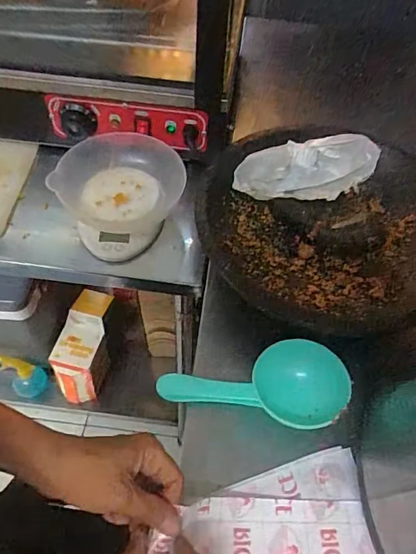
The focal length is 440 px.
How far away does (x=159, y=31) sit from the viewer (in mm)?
590

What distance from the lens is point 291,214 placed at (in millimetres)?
571

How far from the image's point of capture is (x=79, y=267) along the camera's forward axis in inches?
23.18

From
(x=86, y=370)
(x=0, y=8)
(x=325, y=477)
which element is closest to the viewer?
(x=325, y=477)

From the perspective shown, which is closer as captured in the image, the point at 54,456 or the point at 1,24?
the point at 54,456

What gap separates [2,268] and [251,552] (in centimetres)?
45.7

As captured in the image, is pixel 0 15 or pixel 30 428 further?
pixel 0 15

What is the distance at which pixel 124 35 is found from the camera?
1.958ft

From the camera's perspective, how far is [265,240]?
0.56m

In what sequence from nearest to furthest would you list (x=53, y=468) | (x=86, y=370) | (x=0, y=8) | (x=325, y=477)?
(x=53, y=468), (x=325, y=477), (x=0, y=8), (x=86, y=370)

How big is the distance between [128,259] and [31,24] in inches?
13.73

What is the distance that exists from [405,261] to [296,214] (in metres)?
0.14

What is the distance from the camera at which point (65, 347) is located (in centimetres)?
112.7

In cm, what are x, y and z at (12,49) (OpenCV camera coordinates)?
(-27.0, -31.5, 60.6)

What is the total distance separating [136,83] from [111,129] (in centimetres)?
8.5

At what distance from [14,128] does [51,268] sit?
248 millimetres

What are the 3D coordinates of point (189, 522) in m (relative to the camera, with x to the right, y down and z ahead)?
(-0.017, 0.218, 0.390)

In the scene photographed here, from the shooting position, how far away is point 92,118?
24.76 inches

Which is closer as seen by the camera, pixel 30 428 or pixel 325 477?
pixel 30 428

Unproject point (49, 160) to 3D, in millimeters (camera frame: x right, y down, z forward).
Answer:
(-249, -183, 690)

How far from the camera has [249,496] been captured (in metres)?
0.43

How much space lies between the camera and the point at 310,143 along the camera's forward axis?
605mm

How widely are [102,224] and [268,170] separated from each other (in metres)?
0.24
